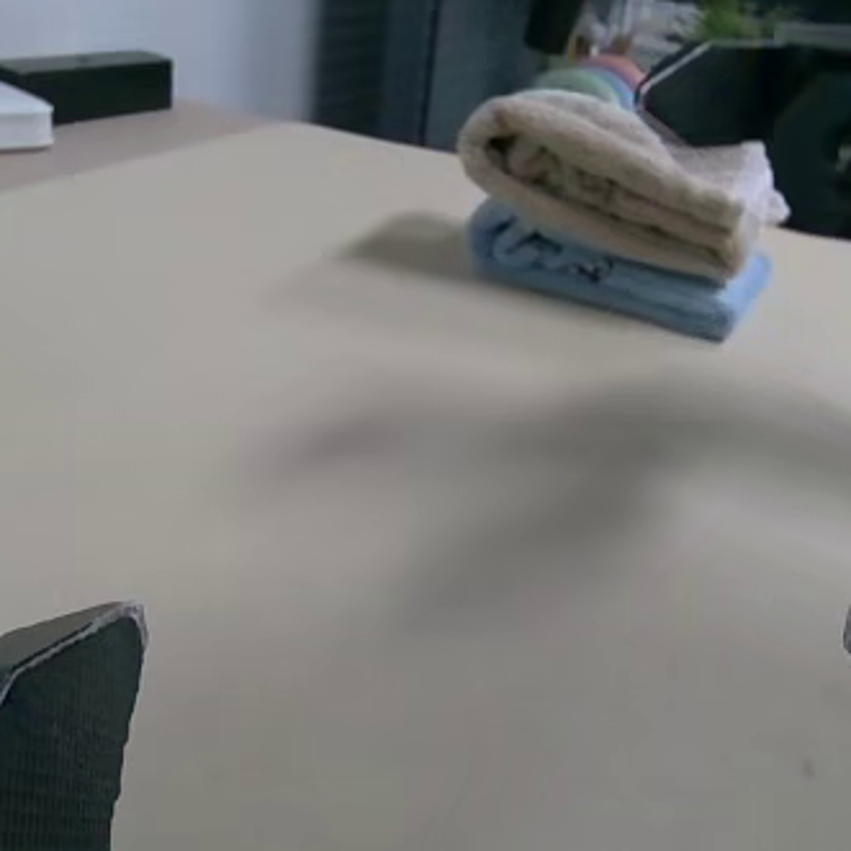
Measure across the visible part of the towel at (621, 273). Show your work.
Actual size ≈ 15.0 cm
Edges: (471, 244), (753, 300)
Size in pixels = √((753 − 471)² + (300 − 244)²) = 288 px
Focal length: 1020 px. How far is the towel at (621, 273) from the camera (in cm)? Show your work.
Depth = focal length × actual size ÷ size in pixels = 1020 × 15.0 ÷ 288 = 53.1 cm
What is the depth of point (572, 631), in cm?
26.8
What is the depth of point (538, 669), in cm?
25.2
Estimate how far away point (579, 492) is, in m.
0.336
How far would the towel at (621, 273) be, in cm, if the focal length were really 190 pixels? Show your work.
Depth = focal length × actual size ÷ size in pixels = 190 × 15.0 ÷ 288 = 9.9 cm
